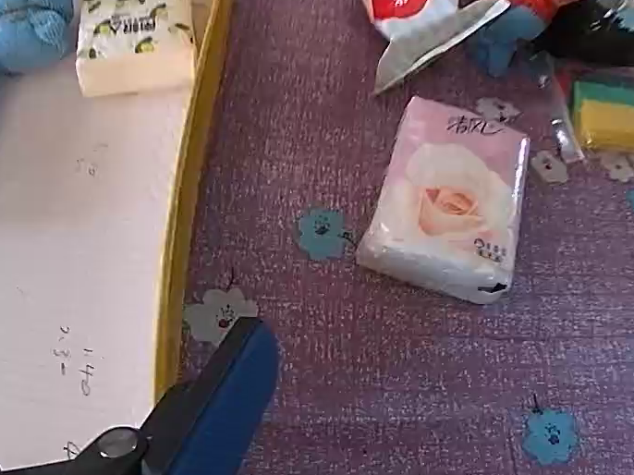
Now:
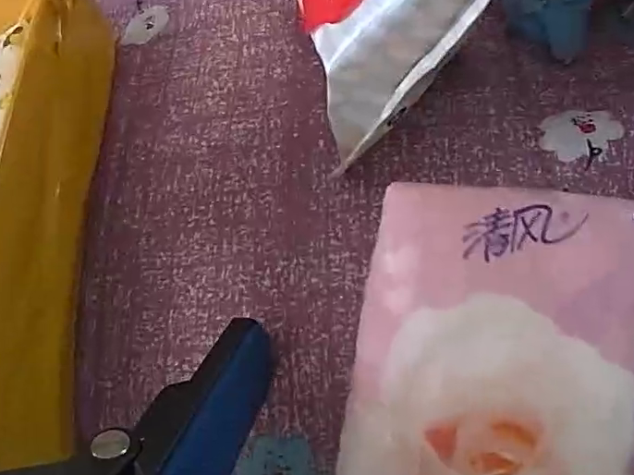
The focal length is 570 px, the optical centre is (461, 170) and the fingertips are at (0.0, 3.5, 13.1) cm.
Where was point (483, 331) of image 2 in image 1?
[453, 158]
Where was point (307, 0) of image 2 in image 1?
[376, 4]
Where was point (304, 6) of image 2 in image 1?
[373, 6]
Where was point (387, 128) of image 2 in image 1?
[402, 81]
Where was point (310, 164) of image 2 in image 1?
[357, 87]
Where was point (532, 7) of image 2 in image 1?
[486, 42]
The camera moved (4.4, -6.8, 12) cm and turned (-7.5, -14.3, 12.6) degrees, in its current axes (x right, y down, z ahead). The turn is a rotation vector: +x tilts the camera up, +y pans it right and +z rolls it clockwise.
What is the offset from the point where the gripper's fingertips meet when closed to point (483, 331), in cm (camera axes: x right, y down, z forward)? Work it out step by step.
In image 1: (453, 158)
Lens distortion: small
Without the rotation = (453, 158) rotated by (7.5, 14.3, -12.6) degrees = (587, 68)
Disparity in y = 68 - 331 = -263 px
Pixels from centre = 68 - 170 = -102 px
Depth = (focal length * move down - pixels from centre * move ahead) / disparity = (570 * (-6.8) - (-102) * 12) / (-263) = (-3876 - (-1224)) / (-263) = -2652 / (-263) = 10.1 cm
Right of the camera = (x - centre x) * depth / focal length = (483 - 461) * 10.1 / 570 = 0.4 cm
Down from the camera = (y - centre y) * depth / focal length = (331 - 170) * 10.1 / 570 = 2.9 cm
Offset = (right, down, depth) - fingertips = (0.4, 2.9, 10.1) - (0.0, 3.5, 13.1) = (0.4, -0.6, -3.0) cm
Is that point where the fingertips would close? maybe
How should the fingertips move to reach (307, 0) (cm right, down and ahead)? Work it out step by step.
In image 1: (376, 4)
Lens distortion: large, but it mostly cancels out here
Without the rotation = (376, 4) rotated by (7.5, 14.3, -12.6) degrees = (474, -69)
Disparity in x = 474 - 307 = 167 px
Pixels from centre = 474 - 461 = 13 px
Depth = (focal length * move right - pixels from centre * move ahead) / disparity = (570 * 4.4 - 13 * 12) / 167 = (2508 - 156) / 167 = 2352 / 167 = 14.1 cm
Right of the camera ~ -4.0 cm
Down from the camera ~ -4.5 cm
Offset = (right, down, depth) - fingertips = (-4.0, -4.5, 14.1) - (0.0, 3.5, 13.1) = (-4.0, -8.0, 1.0) cm
Is that point where the fingertips would close? no
